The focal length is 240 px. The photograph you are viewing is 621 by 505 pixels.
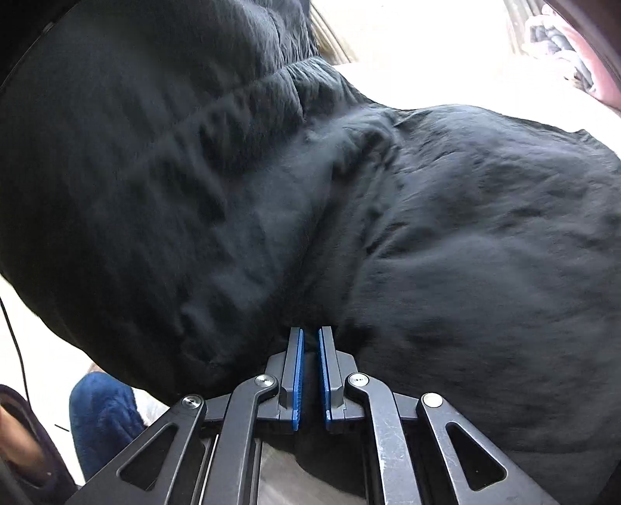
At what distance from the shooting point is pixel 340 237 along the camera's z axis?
0.466 ft

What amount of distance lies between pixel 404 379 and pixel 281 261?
0.261ft

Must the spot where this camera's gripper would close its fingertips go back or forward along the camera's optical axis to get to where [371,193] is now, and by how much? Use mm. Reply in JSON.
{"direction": "forward", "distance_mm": 29}

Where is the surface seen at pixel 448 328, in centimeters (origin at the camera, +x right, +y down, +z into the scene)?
(5.8, 2.3, 8.7)

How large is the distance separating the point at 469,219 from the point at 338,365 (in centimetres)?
10.5

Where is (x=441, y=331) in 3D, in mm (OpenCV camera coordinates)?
(55, 24, 87)

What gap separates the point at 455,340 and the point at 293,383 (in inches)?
2.69

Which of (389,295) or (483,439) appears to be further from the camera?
(389,295)

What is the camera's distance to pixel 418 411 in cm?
6.0

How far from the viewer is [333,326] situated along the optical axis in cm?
12.0

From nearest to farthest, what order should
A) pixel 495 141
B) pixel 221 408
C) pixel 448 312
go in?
pixel 221 408 < pixel 448 312 < pixel 495 141

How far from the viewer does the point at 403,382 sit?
0.088 m

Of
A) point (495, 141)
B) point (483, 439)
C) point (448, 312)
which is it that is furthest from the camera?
point (495, 141)

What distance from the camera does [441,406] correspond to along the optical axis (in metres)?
0.058

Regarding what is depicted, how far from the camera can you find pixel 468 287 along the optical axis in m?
0.092

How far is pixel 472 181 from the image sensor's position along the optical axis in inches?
4.67

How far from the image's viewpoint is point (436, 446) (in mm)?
45

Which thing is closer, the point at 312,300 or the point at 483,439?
the point at 483,439

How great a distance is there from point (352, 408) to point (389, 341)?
39mm

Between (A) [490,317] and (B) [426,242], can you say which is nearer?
(A) [490,317]

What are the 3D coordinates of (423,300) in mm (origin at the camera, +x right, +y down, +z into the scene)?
(51, 12, 99)

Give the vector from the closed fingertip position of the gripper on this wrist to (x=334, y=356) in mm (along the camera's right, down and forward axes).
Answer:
(8, -4, -41)

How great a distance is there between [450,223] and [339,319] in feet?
0.265

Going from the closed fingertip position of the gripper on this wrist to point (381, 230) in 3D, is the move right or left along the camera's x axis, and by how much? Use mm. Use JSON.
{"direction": "right", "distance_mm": 41}

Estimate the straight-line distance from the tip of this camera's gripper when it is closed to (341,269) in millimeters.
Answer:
42

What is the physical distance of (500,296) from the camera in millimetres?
82

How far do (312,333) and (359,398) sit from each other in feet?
0.180
